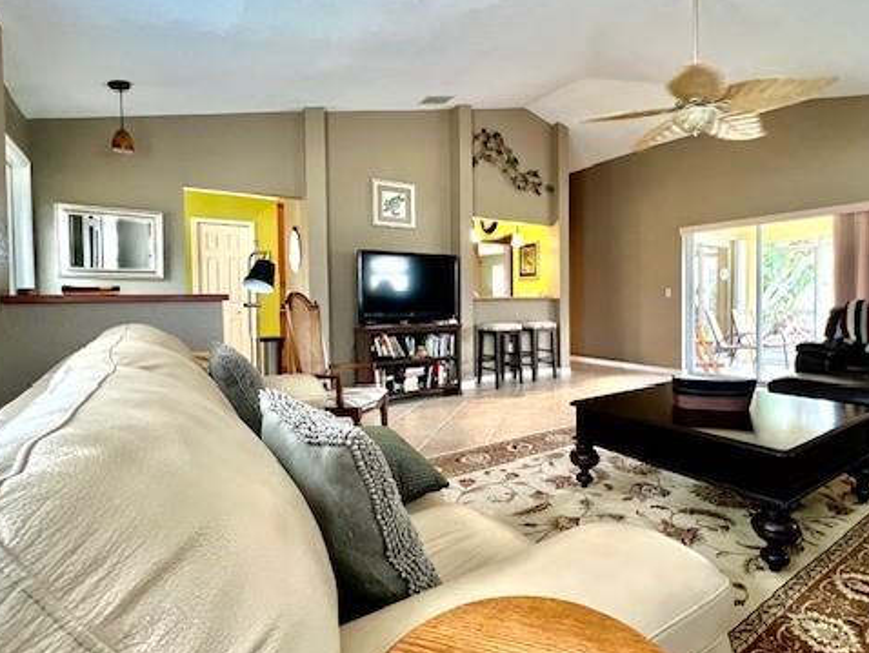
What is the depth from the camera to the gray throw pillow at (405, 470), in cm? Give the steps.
Edge pixels: (369, 426), (411, 503)
True span across the line of sight ≈ 27.1 cm
Apparent span = √((411 − 369)² + (503 − 426)²) = 88 px
Focal length ≈ 530 px
Depth = focal length × true span / apparent span = 530 × 27.1 / 88 = 163.2 cm
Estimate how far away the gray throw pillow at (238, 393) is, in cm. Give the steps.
Edge pixels: (209, 351), (261, 426)
True span across the line of sight ≈ 27.3 cm
Apparent span = √((261 − 209)² + (426 − 351)²) = 91 px
Depth = focal length × true span / apparent span = 530 × 27.3 / 91 = 159.0 cm
